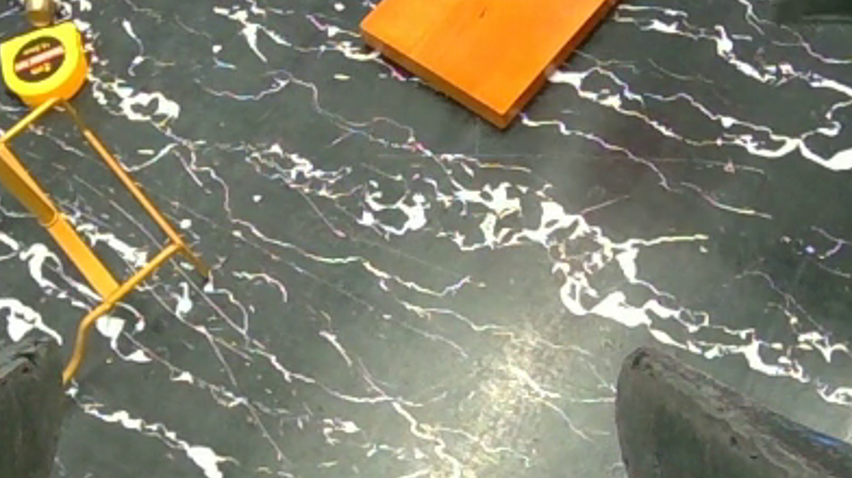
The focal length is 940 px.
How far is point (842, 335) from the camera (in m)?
0.508
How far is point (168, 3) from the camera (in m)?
0.685
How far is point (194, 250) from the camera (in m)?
0.596
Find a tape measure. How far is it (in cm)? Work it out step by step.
Location: (44, 55)
Edges: (2, 74), (83, 56)
Apparent span = sqrt((83 - 2)**2 + (74 - 56)**2) = 83 px
Physical span ~ 5.9 cm
Distance from the camera = focal length * physical span / apparent span = 940 * 5.9 / 83 = 66.8 cm
